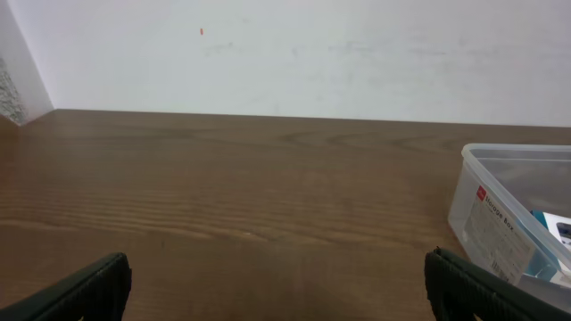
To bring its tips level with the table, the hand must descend 0.169 meters.
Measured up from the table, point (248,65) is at 0.110 meters.
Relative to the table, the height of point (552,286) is 0.079 meters.
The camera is 0.248 meters above the table.
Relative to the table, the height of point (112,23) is 0.182 meters.
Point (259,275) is 0.000 meters above the table.
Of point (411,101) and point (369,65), point (369,65) is higher.
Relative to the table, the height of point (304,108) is 0.024 meters.
